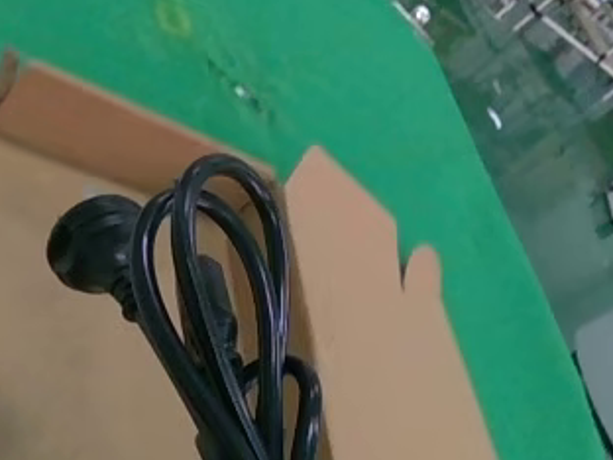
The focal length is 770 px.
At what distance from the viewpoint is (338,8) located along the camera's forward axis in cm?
87.7

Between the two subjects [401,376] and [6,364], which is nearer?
[6,364]

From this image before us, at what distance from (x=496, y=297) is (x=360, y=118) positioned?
208 millimetres

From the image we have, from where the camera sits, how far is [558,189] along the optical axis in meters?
3.76

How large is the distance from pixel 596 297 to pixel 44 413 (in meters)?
3.19

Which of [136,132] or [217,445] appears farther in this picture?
[136,132]

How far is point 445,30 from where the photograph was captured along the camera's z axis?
4.06m

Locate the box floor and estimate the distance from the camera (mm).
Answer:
(22,366), 346 mm

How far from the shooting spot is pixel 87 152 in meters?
0.44

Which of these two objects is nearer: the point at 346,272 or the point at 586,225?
the point at 346,272

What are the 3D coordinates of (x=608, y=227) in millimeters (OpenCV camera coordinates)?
(1432, -16, 3877)

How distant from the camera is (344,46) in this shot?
0.83 metres

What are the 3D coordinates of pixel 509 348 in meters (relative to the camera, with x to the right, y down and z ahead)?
(0.172, 0.102, 0.688)

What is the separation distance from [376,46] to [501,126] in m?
2.99

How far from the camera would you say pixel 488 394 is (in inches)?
24.54

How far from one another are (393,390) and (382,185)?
9.40 inches

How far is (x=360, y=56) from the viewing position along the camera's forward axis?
838 millimetres

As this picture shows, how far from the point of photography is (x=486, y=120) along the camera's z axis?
366.4 cm
